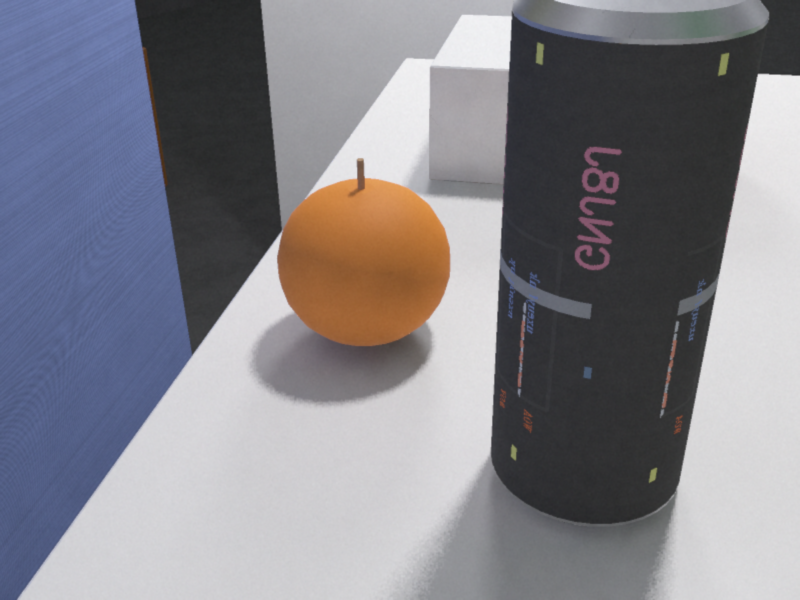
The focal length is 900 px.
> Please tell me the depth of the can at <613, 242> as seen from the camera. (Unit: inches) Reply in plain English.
I'd estimate 7.5 inches.
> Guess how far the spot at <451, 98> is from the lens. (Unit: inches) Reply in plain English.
The depth is 16.3 inches.
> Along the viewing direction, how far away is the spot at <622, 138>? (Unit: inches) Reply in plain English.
7.1 inches.
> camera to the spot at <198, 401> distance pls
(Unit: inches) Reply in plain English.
11.4 inches from the camera.
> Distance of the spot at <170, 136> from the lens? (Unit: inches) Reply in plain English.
Looks like 102.2 inches.
